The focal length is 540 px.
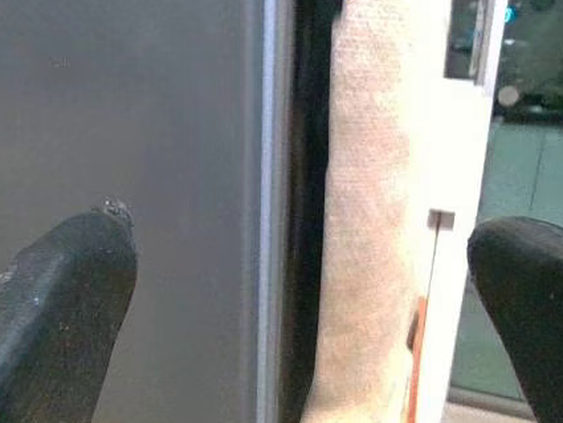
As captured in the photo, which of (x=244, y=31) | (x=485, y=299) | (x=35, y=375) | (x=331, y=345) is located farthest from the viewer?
(x=331, y=345)

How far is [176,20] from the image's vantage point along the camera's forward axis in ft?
0.51

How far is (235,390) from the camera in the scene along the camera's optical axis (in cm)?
19.2

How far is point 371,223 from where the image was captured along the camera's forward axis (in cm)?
17.8

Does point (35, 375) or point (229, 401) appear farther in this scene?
point (229, 401)

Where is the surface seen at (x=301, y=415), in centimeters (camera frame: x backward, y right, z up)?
(-19.4, 0.7, -7.2)

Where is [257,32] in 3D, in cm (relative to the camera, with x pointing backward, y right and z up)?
(-15.1, -0.7, 5.0)

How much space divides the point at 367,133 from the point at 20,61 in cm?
11.7

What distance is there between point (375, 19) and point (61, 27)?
0.322 feet

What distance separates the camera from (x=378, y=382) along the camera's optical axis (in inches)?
8.00

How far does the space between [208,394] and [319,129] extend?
0.342 ft

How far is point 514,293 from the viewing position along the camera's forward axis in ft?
0.29

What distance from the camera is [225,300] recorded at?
0.595 feet

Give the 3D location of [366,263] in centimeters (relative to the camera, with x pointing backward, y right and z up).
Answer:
(-18.2, 2.8, -1.7)

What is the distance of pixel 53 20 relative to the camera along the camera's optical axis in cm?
16.8

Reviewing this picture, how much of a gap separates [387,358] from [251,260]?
0.224 feet

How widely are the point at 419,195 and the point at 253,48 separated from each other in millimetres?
79

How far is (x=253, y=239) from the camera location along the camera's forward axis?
171 millimetres

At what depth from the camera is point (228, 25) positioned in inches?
5.97

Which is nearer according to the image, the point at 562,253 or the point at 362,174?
the point at 562,253

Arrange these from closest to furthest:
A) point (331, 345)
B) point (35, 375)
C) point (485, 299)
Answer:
point (35, 375)
point (485, 299)
point (331, 345)

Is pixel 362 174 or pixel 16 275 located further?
pixel 362 174
